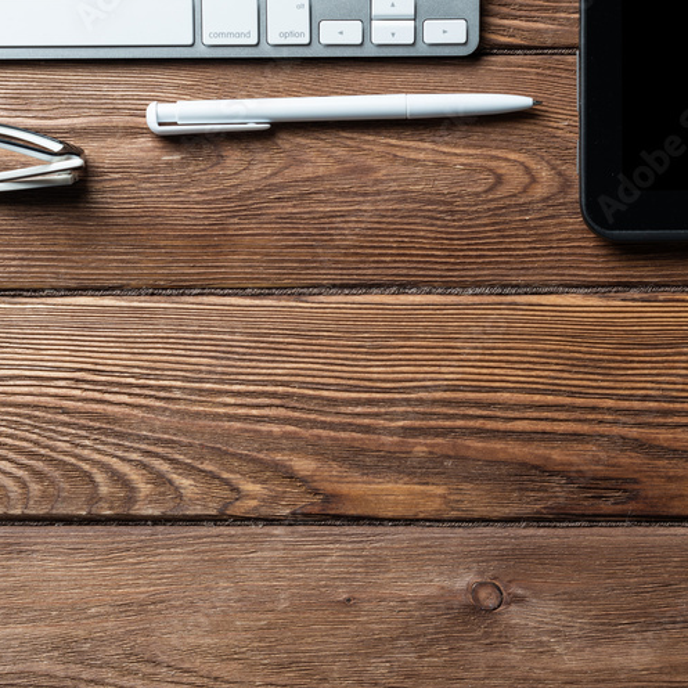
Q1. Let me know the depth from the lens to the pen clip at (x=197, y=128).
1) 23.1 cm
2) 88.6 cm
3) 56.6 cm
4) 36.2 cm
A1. 4) 36.2 cm

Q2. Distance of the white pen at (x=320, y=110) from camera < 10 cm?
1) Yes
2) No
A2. 2) No

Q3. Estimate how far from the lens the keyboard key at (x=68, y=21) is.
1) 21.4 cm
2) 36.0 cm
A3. 2) 36.0 cm

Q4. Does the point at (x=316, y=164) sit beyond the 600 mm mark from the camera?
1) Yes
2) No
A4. 2) No

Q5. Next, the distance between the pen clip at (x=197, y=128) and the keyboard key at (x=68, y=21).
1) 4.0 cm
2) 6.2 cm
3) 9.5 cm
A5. 2) 6.2 cm

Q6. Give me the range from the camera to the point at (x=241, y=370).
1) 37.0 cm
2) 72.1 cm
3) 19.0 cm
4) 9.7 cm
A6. 1) 37.0 cm

